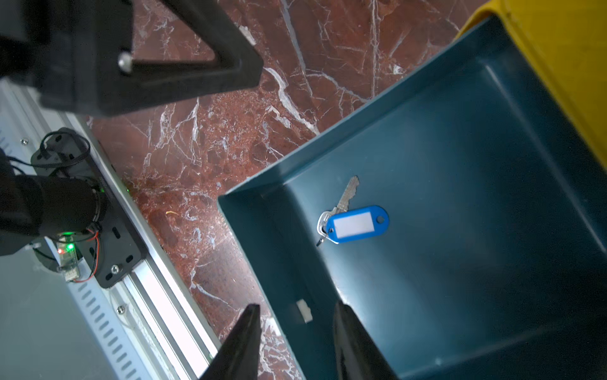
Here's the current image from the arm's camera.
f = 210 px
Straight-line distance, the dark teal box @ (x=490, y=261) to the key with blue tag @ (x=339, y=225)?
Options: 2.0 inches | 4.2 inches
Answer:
4.2 inches
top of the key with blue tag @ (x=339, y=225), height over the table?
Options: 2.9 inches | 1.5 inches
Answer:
2.9 inches
